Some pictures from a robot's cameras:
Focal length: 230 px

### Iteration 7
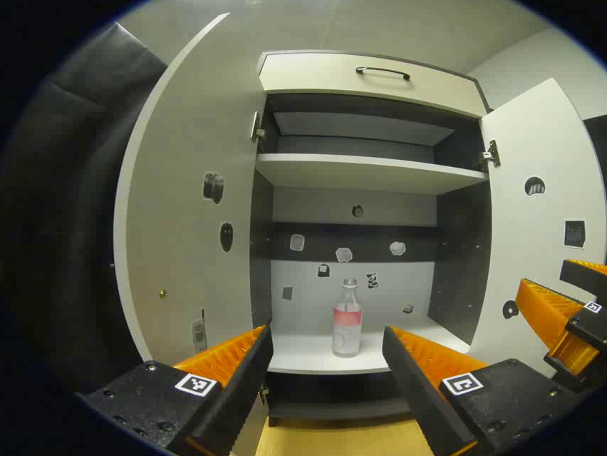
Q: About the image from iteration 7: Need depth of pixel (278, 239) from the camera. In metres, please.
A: 0.644 m

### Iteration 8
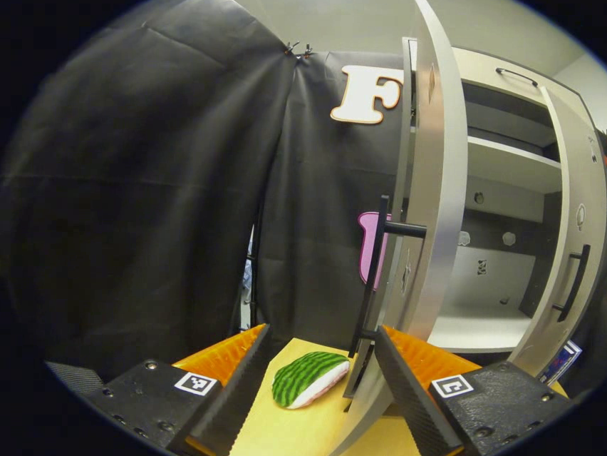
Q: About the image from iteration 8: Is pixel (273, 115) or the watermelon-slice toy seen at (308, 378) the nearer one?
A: the watermelon-slice toy seen at (308, 378)
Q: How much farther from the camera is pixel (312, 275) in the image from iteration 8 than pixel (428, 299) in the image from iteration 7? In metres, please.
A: 0.185 m

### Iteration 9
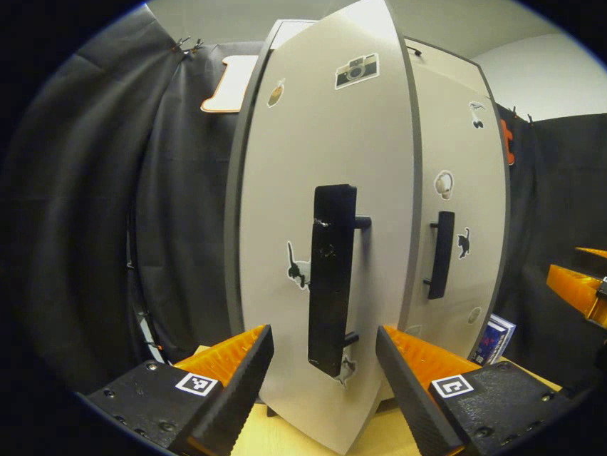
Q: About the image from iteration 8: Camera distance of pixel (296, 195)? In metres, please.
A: 0.806 m
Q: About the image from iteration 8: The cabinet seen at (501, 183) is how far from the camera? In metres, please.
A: 0.477 m
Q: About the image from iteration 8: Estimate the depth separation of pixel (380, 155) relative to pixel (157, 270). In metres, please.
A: 0.206 m
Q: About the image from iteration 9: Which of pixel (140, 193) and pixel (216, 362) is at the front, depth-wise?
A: pixel (216, 362)
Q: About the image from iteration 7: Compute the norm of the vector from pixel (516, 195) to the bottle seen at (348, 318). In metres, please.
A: 0.424 m
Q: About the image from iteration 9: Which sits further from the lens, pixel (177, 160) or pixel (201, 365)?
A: pixel (177, 160)
